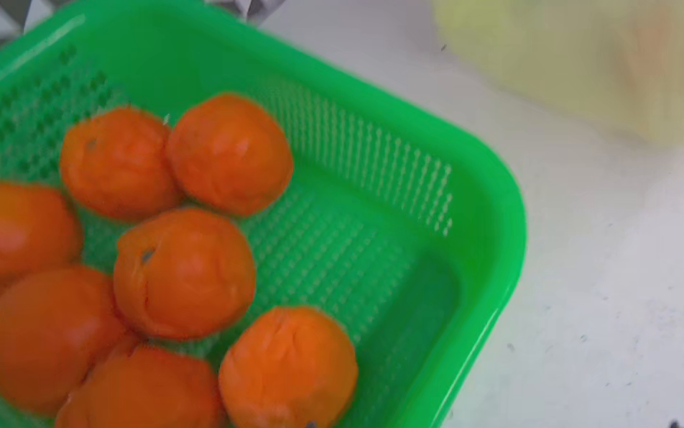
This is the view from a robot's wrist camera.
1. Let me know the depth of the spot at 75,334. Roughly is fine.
Looks like 31cm.
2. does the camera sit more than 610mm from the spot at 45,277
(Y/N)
N.
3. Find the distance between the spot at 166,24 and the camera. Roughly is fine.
Somewhere near 39cm.
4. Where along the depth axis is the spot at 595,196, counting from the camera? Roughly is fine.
About 32cm from the camera.
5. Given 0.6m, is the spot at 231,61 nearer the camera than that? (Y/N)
Y.
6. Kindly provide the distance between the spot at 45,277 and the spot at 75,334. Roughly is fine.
Around 4cm, point to point.
